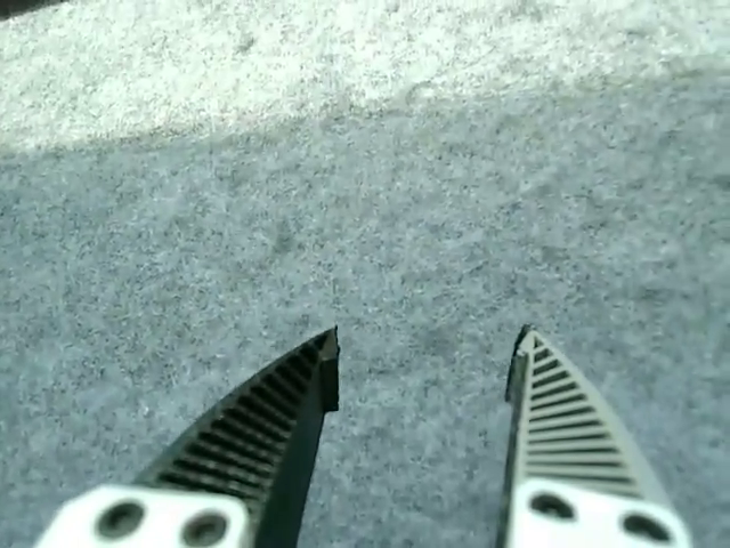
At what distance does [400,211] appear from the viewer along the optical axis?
171 millimetres

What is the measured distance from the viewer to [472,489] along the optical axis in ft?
0.471

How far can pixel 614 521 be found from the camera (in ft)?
0.235

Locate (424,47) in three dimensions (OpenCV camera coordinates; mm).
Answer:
(22, -83, 188)

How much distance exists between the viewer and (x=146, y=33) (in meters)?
0.225

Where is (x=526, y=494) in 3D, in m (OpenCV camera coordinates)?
(0.024, 0.033, 0.077)

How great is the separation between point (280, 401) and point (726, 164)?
145mm

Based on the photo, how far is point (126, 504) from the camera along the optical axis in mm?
74

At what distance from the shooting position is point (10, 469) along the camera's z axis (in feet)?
0.587

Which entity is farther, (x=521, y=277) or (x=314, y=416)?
(x=521, y=277)

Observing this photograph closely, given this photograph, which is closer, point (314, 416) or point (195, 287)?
point (314, 416)

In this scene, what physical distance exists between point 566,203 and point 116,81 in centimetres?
18.8

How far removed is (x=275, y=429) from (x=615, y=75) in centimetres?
15.3

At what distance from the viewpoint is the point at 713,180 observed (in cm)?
15.1

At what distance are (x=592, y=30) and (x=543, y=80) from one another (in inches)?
0.96

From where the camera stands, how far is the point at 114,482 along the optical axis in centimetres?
16.8

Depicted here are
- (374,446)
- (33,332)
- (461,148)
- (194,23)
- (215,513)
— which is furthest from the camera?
(194,23)

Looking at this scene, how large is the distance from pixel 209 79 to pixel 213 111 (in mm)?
16

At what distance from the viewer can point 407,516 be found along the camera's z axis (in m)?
0.145

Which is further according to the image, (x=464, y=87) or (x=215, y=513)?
(x=464, y=87)

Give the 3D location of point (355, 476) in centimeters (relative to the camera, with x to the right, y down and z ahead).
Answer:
(-0.3, 5.9, 15.1)

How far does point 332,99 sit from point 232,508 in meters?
0.153

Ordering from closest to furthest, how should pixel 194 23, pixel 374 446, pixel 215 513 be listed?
pixel 215 513, pixel 374 446, pixel 194 23
